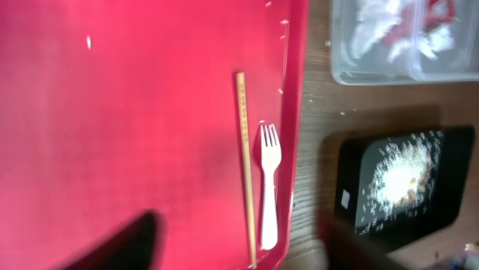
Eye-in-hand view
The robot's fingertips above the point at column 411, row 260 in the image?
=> yes
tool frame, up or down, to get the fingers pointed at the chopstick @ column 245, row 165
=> down
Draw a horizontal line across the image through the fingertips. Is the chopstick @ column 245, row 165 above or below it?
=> above
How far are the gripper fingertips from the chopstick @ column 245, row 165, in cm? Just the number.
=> 17.0
